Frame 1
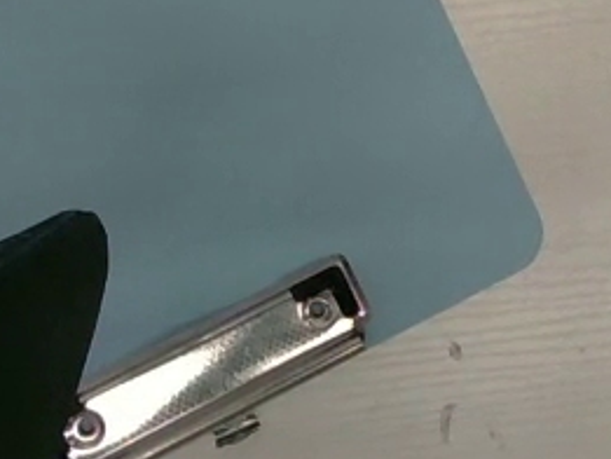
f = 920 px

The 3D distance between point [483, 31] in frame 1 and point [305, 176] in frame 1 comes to 6.9 cm.
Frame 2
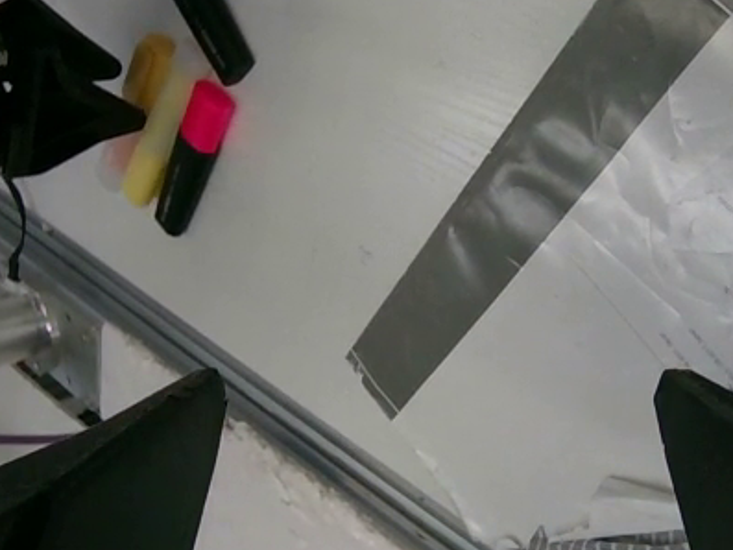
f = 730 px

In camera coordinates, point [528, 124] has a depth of 29.1 cm.
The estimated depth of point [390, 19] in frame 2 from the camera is 33.0 cm.
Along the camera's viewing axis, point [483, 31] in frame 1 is 26.8 cm out.
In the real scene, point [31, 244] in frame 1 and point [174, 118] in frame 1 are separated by 13.6 cm, point to point.
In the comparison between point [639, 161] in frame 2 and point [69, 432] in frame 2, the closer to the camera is point [639, 161] in frame 2.
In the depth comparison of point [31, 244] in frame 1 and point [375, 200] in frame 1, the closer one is point [31, 244] in frame 1.
